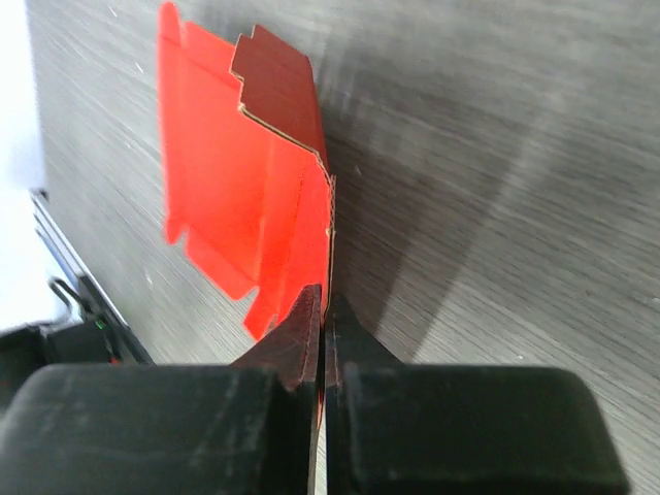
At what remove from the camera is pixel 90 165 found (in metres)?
0.43

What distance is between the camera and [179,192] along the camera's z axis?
28.0 cm

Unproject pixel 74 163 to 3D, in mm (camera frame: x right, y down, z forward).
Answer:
(-297, -97, 463)

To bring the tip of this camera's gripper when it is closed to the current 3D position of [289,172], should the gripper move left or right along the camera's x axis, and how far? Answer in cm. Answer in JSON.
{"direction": "left", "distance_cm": 1.9}

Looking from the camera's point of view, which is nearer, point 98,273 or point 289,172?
point 289,172

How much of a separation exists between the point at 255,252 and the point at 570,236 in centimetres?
17.1

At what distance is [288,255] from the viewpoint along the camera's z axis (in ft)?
0.76

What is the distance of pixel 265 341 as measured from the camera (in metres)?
0.09

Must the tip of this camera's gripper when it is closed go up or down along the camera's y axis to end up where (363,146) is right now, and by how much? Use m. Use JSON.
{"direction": "up", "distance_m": 0.063}

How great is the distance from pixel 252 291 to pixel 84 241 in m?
0.36

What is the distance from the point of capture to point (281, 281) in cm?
24.1

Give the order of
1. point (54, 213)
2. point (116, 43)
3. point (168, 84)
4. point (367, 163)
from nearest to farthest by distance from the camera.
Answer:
point (367, 163)
point (168, 84)
point (116, 43)
point (54, 213)

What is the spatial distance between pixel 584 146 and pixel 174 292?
0.32m

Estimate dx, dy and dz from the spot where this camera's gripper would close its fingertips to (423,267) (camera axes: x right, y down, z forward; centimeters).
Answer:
(4.2, -0.9, 2.5)

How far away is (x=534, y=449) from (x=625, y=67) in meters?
0.13

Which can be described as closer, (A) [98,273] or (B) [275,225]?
(B) [275,225]

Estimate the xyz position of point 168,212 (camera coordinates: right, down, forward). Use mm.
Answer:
(-119, -25, 295)

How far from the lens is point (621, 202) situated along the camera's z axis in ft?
0.40

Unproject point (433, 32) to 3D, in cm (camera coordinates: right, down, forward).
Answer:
(3.8, -7.9, 14.8)

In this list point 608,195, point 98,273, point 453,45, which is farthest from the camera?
point 98,273

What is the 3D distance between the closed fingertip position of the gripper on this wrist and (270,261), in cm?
9.8

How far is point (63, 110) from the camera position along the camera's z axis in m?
0.45

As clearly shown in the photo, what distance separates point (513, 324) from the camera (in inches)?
5.99

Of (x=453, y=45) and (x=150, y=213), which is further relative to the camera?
(x=150, y=213)

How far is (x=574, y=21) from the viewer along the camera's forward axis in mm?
119

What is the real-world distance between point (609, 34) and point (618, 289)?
0.08 meters
